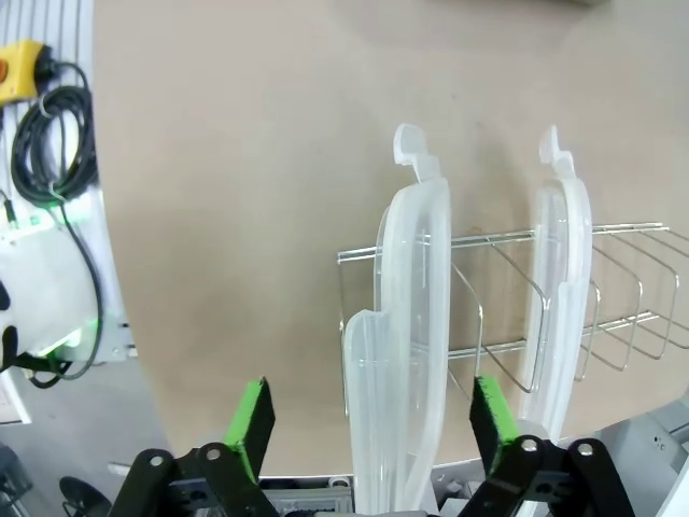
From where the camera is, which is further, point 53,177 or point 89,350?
point 89,350

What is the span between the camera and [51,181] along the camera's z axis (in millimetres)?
367

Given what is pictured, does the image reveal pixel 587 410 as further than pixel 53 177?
No

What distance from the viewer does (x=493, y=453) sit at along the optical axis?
0.100 m

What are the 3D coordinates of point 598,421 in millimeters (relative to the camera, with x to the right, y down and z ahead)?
(266, 160, 327)

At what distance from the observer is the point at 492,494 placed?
76 millimetres

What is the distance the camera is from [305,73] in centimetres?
24.8

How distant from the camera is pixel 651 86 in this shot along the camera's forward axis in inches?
9.50

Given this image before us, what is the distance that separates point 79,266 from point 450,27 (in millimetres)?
459

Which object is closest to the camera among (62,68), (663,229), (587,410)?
(663,229)

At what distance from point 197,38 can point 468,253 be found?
0.856 ft

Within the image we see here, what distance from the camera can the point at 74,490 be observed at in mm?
1538

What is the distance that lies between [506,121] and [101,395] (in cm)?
171.5

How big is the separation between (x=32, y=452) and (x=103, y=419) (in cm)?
77.9

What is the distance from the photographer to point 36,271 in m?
0.337

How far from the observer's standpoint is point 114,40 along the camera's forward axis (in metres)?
0.236

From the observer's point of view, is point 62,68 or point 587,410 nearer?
point 587,410

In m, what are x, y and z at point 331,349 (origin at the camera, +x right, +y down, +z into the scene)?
(-0.011, 0.063, 0.302)

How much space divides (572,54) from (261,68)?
9.51 inches

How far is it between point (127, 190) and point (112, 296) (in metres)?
0.217

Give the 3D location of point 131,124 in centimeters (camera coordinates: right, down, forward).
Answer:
(-16.5, -11.2, 25.6)

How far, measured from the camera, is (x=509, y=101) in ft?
0.824

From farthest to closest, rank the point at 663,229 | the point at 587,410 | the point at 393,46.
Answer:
1. the point at 587,410
2. the point at 663,229
3. the point at 393,46
